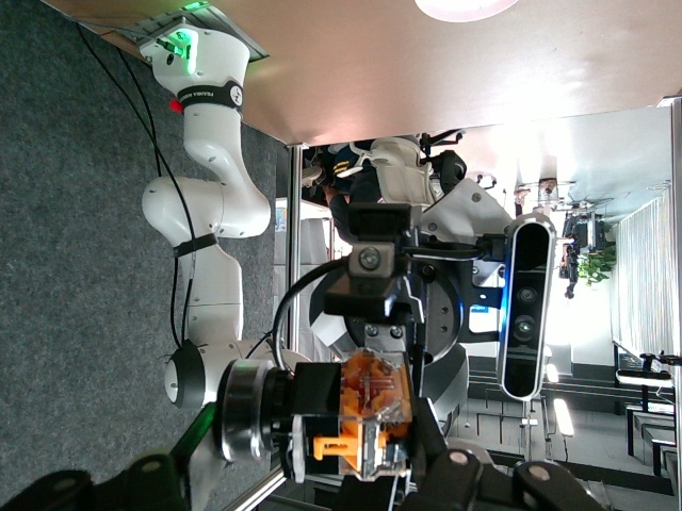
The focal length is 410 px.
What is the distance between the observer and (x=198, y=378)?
597 mm

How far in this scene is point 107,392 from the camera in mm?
901

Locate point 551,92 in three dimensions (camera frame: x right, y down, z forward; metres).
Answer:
(0.554, -0.450, 1.098)

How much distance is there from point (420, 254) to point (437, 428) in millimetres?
139

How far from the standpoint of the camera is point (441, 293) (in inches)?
11.03

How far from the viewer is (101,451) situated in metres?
0.888

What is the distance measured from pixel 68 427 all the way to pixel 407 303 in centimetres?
90.2

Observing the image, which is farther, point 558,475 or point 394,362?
point 394,362

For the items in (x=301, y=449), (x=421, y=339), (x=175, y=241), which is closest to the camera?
(x=301, y=449)

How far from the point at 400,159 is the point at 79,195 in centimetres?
186.5

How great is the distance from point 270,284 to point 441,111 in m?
0.837

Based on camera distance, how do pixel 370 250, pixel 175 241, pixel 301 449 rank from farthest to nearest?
pixel 175 241, pixel 370 250, pixel 301 449

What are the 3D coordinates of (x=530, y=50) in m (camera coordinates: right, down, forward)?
(0.404, -0.457, 0.892)

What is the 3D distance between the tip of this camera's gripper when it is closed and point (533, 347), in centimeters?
15.2

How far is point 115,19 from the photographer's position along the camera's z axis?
2.577 ft

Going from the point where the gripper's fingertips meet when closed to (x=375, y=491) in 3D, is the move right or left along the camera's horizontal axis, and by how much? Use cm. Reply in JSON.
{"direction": "right", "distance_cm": 2.6}

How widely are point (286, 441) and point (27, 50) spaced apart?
0.937m

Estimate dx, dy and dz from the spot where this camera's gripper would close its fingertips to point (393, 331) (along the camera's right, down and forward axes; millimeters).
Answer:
(35, -26, 46)

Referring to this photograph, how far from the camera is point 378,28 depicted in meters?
0.811

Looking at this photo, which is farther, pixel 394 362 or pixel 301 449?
pixel 394 362

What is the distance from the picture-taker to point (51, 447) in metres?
0.790

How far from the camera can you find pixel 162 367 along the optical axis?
105.1 cm

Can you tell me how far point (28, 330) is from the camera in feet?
2.481

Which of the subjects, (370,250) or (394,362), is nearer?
(394,362)

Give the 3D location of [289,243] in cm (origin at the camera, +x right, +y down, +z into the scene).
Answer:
(-21.3, -6.4, 159.7)

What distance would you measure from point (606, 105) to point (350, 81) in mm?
760

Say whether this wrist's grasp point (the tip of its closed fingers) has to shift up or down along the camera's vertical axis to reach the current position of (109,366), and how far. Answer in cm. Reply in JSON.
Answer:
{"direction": "down", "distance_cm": 17.5}
